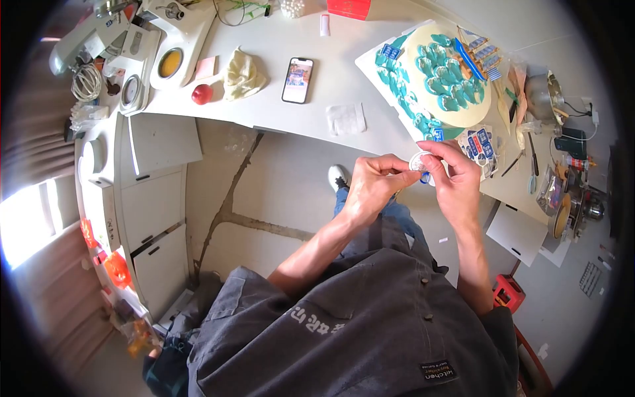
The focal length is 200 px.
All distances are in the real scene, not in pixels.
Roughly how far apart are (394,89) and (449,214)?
321 mm

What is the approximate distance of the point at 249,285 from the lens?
29.1 centimetres

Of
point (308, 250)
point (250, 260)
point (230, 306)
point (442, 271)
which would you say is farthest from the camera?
point (250, 260)

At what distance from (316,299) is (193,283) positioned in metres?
2.260

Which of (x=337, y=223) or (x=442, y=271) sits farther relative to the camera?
(x=442, y=271)

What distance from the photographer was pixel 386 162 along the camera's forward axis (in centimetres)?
28.4

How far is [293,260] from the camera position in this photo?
0.334 m

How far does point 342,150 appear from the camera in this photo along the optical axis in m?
1.316

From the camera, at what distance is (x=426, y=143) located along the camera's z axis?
0.802 ft

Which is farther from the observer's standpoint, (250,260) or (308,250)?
(250,260)

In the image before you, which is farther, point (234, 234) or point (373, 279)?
point (234, 234)

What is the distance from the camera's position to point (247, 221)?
1.516 metres

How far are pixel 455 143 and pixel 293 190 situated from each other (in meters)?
1.258

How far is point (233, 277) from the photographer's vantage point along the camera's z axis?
0.326 metres

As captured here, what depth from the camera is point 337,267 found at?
0.379 m

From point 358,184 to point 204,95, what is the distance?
0.556 metres

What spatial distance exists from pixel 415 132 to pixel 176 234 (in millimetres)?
1684

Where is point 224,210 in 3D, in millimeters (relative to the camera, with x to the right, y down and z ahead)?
(-703, 140, 1528)

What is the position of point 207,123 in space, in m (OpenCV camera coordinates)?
(-0.738, -0.490, 1.244)

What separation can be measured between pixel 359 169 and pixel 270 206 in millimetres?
1272

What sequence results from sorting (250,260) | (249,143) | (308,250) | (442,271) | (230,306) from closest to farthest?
(230,306)
(308,250)
(442,271)
(249,143)
(250,260)

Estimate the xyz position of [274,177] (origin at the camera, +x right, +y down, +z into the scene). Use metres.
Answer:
(-0.271, -0.110, 1.427)

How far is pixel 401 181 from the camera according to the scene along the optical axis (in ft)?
0.885
